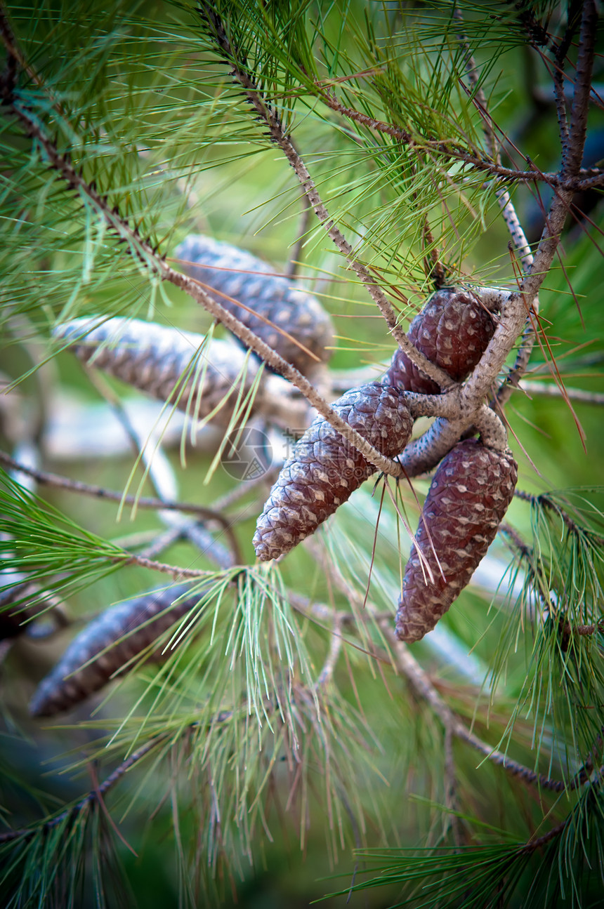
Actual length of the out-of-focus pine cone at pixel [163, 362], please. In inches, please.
3.5
